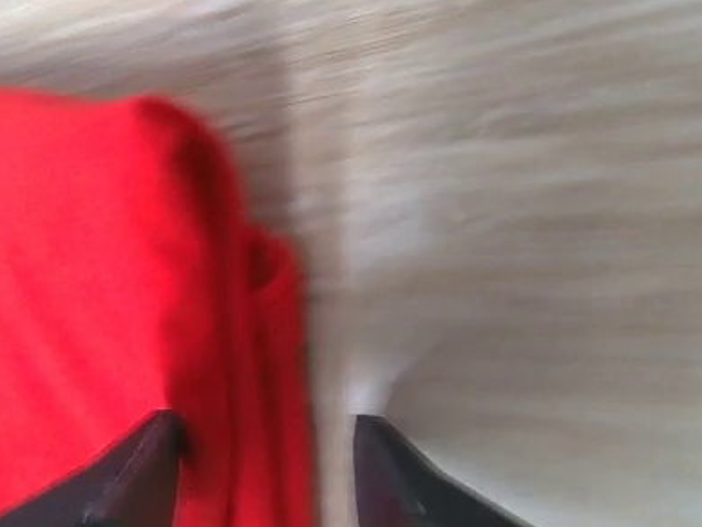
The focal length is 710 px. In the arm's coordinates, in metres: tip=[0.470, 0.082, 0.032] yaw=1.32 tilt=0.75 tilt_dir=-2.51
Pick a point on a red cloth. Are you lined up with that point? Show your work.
Red cloth: at (9, 274)
Spot straight below the gripper: (282, 413)
Offset right in the image: about -0.084 m
Offset up in the image: about 0.016 m
Image right, in the arm's axes = (cos(yaw), sin(yaw)) = (cos(1.32), sin(1.32)) = (0.248, 0.969)
Image up, in the arm's axes = (-sin(yaw), cos(yaw)) = (-0.969, 0.248)
Move = offset right * image right + offset up * image up = -0.084 * (0.248, 0.969) + 0.016 * (-0.969, 0.248) = (-0.036, -0.077) m
Goal = tip + move = (0.470, 0.082) + (-0.036, -0.077) = (0.434, 0.005) m
Distance to move = sqrt((-0.036)^2 + (-0.077)^2) = 0.085 m
Lined up (within 0.02 m)? 0.085 >= 0.02, so no
